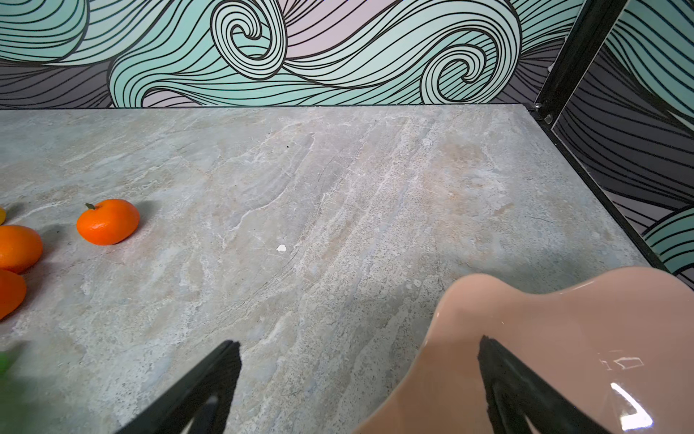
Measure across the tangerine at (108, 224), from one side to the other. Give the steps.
True span ~ 3.8 cm
Edge pixels: (104, 200), (112, 244)
Span in pixels = sqrt((112 - 104)**2 + (244 - 200)**2) = 45 px
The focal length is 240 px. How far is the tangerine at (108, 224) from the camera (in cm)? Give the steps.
Distance from the camera = focal length * true span / span in pixels = 240 * 3.8 / 45 = 20.3 cm
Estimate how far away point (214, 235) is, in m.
0.23
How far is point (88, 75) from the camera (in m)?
0.40
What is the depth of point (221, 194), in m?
0.27
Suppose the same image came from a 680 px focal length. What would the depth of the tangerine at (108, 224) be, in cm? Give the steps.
Distance from the camera = focal length * true span / span in pixels = 680 * 3.8 / 45 = 57.4 cm
